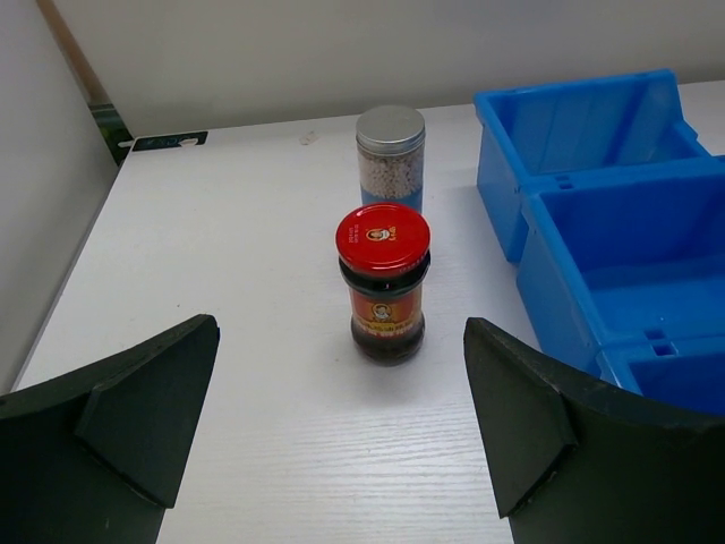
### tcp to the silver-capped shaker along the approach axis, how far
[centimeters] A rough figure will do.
Around 23cm

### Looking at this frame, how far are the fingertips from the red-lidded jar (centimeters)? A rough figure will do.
Around 16cm

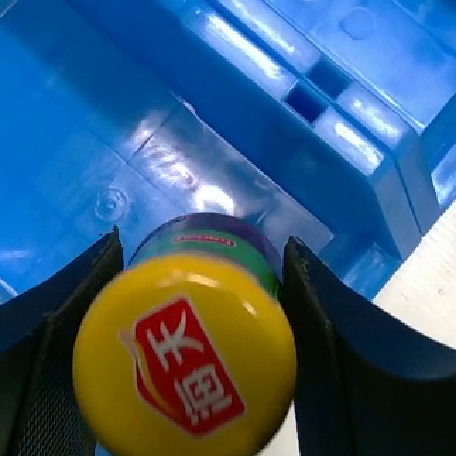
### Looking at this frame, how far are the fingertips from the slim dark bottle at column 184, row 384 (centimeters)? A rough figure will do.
Around 6cm

